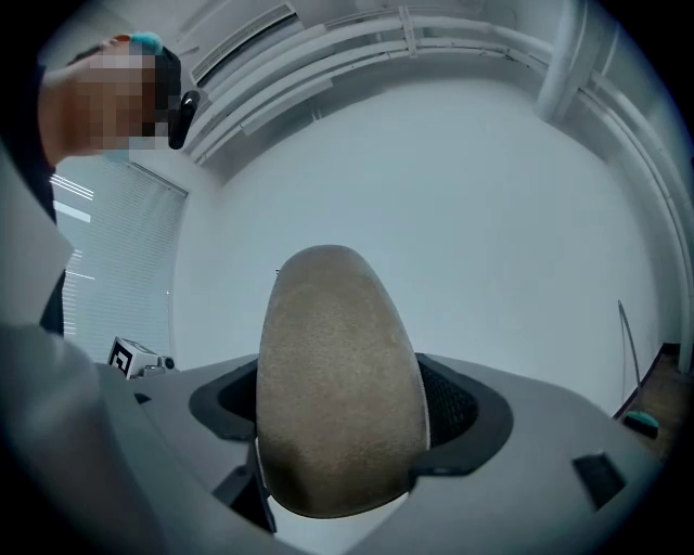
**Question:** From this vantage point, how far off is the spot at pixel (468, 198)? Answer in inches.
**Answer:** Somewhere near 22.3 in.

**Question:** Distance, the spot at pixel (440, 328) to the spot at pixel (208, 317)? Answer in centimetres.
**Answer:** Just about 132.0 cm.

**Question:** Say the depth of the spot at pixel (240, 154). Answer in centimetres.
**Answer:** I'd estimate 129.8 cm.

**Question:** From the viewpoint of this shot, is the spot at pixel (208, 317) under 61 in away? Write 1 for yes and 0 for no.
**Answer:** 1

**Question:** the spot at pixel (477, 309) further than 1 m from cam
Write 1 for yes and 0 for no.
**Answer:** 0

